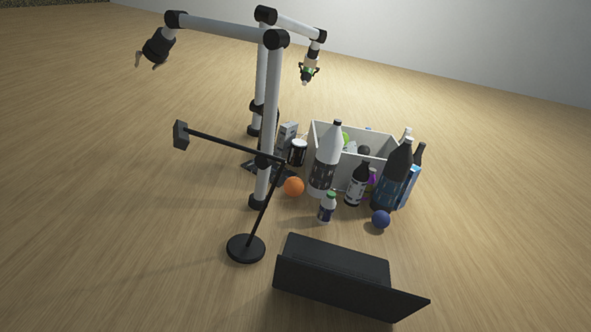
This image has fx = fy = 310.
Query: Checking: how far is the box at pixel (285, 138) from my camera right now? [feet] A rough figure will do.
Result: 4
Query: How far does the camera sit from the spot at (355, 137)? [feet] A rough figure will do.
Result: 5
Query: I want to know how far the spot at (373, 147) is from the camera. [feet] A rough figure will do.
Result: 5
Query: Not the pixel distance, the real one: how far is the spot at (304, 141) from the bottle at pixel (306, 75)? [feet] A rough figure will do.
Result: 2
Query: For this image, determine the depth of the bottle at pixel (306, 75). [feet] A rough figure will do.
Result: 6
